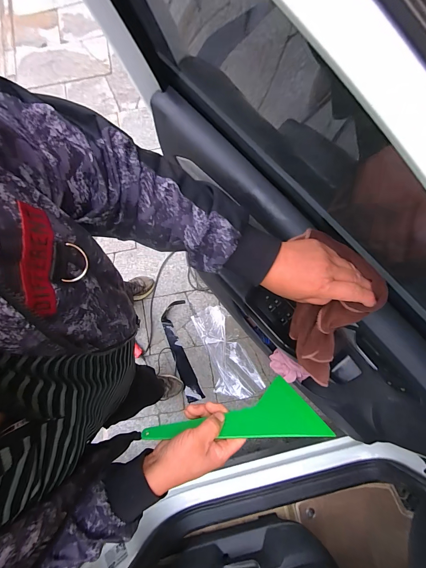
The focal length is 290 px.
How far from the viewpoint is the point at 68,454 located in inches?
10.63

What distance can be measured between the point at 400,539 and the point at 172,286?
4.820 feet

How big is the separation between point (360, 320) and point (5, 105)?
0.484 metres

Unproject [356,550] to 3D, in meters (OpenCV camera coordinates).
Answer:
(0.567, 1.057, 0.972)

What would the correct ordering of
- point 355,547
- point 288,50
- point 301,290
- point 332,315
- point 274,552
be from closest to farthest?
point 301,290, point 332,315, point 288,50, point 274,552, point 355,547

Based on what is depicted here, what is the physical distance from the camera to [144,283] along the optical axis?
1.536 meters

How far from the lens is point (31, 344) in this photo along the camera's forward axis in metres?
0.207

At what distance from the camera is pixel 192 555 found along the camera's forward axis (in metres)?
0.788

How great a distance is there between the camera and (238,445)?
377 millimetres

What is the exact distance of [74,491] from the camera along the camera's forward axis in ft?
0.946

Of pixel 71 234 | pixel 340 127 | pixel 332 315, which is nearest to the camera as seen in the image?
pixel 71 234

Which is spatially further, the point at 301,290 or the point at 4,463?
the point at 301,290

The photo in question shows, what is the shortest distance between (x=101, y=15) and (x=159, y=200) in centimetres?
27.7

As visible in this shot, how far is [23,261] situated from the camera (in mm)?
223

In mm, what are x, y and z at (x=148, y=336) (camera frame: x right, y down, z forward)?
(-350, 304, 1513)

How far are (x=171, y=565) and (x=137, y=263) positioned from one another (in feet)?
4.482

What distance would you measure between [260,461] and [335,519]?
1.345ft

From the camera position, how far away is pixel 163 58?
541 mm

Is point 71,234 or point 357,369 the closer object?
point 71,234

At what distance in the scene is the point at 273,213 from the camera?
0.499 m

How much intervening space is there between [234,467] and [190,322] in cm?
74.0

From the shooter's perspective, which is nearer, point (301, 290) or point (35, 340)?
point (35, 340)

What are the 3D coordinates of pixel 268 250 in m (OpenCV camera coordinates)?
(0.075, -0.039, 0.400)
